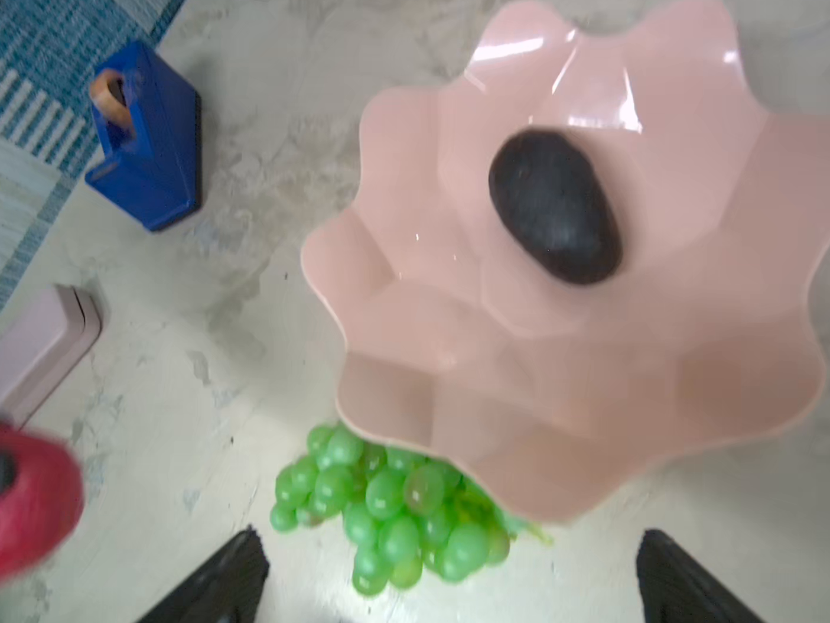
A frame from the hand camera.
[request] From which side should air be blown at the blackish avocado to move it away from the photo's middle, right or left?
[reply] Left
[request] If this photo were cut into a left photo and a right photo, which one, right or left, would the fruit bowl located at x=546, y=382 mostly be missing from?
[reply] Left
[request] Does moving the blackish avocado to the image centre require increasing its x-coordinate?
[reply] No
